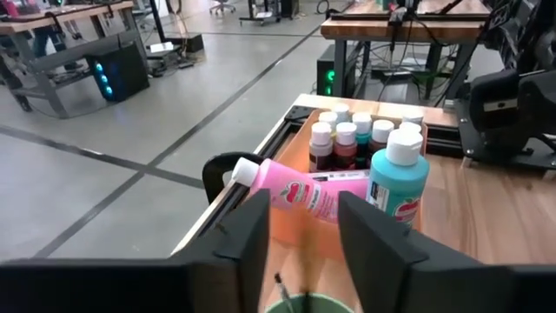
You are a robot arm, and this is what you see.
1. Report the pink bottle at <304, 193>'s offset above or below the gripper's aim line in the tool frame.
down 88 mm
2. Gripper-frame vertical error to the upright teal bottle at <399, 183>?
down 47 mm
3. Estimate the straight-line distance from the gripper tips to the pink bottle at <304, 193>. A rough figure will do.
205 mm
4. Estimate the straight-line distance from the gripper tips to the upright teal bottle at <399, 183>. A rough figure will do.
161 mm
